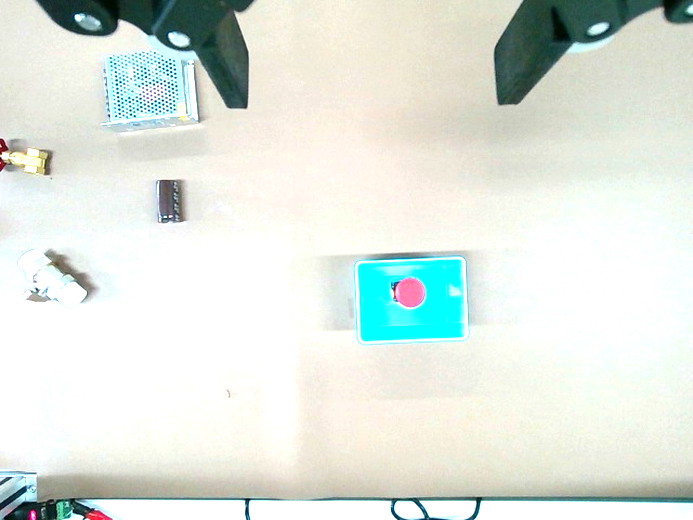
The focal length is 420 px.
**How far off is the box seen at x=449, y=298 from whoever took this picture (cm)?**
approx. 61.2 cm

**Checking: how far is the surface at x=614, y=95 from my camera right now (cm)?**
approx. 61.5 cm

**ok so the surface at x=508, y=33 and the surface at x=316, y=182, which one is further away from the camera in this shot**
the surface at x=316, y=182

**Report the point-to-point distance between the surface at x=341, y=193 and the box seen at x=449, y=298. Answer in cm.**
approx. 22.1 cm

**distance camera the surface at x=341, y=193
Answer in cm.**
approx. 62.2 cm

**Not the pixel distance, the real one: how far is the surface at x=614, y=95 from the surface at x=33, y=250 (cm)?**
approx. 89.4 cm

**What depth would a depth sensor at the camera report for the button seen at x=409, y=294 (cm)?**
approx. 54.2 cm

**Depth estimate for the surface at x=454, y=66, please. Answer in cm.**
approx. 61.9 cm

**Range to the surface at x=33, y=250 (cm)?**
approx. 62.0 cm

